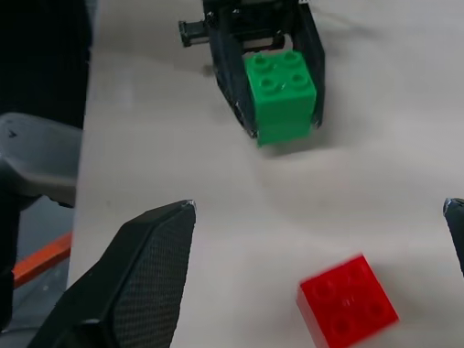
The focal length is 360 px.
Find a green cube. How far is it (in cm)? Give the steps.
Pixel: (284, 91)
Edges: (276, 53), (291, 140)
Span in the image = sqrt((291 - 276)**2 + (140 - 53)**2) = 88 px
Actual span ~ 4.8 cm
Distance from the camera = focal length * actual span / span in the image = 360 * 4.8 / 88 = 19.6 cm
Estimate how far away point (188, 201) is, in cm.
10.0
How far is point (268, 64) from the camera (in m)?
0.183
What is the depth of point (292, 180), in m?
0.213
